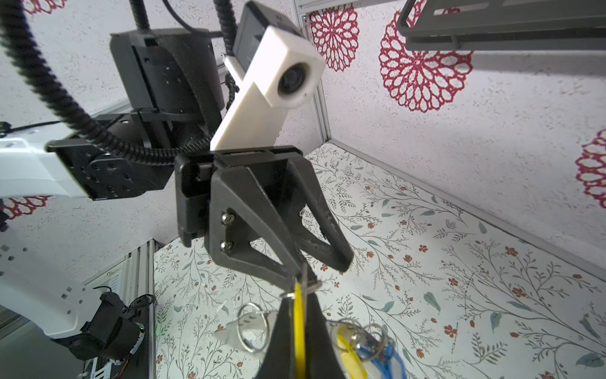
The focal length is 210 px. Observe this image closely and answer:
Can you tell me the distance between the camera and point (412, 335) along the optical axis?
1.144 ft

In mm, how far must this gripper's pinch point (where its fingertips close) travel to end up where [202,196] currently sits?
90

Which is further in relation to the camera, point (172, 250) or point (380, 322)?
point (172, 250)

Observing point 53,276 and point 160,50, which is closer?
point 160,50

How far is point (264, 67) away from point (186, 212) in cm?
9.7

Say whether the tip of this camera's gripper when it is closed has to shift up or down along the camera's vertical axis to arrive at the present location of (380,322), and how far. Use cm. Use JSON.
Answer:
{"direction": "down", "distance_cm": 17.8}

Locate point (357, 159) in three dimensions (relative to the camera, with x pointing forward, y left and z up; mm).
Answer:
(720, -190, 79)

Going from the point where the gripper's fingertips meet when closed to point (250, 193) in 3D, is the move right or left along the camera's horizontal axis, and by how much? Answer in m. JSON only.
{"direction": "left", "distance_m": 0.028}

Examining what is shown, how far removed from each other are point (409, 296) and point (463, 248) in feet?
0.49

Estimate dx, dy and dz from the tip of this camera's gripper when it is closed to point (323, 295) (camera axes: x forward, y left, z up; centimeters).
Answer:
(33.8, -4.7, -16.2)

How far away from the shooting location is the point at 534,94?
13.16 inches

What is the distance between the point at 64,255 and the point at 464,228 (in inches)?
40.75

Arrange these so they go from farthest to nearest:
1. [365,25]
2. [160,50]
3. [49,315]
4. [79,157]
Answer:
[365,25]
[49,315]
[79,157]
[160,50]

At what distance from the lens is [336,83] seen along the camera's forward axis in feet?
2.30

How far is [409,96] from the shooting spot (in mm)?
512

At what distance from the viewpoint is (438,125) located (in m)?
0.49

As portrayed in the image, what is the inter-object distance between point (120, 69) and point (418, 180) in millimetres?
640

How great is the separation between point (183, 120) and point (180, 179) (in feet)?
0.22

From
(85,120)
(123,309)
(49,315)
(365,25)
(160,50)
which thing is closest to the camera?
(85,120)

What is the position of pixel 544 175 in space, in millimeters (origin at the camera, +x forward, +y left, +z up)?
(372, -428, 14)

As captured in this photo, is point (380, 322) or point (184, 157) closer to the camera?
point (184, 157)

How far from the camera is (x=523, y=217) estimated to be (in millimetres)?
431

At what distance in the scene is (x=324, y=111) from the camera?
2.722 ft

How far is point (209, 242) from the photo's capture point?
14.4cm

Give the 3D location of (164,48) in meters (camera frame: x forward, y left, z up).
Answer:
(0.148, 0.096, 0.088)

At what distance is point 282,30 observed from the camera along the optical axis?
0.352ft
